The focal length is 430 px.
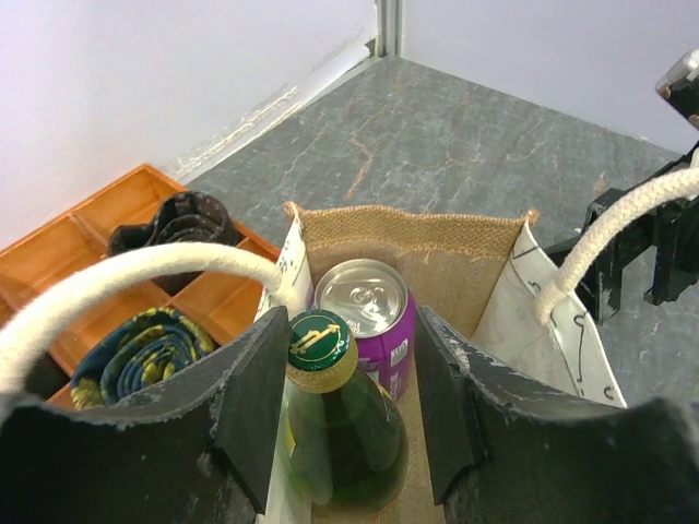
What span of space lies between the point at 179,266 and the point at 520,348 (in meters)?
0.19

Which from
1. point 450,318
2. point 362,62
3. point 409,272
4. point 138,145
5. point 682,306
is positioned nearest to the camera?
point 409,272

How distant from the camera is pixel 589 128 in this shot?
0.52 m

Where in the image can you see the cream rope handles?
(121, 278)

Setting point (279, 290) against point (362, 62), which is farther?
point (362, 62)

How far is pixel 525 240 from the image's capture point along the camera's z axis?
0.22m

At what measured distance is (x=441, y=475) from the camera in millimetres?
102

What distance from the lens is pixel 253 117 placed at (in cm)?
54.6

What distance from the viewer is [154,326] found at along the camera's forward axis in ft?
1.02

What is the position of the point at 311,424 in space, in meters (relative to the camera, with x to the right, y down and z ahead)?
(-0.019, 0.068, 0.178)

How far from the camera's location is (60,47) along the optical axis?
0.35m

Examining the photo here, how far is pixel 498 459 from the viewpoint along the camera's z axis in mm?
62

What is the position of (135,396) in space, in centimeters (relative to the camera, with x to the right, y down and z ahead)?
(-4.1, 2.5, 7.8)

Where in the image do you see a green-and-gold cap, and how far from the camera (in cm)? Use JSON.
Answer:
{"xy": [319, 342], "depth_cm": 15.1}

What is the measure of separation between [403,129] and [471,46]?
0.643 feet

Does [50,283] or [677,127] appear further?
[677,127]

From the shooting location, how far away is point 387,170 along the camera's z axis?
49.1 centimetres

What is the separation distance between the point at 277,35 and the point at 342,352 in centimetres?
49.7

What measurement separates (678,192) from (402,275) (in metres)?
0.14
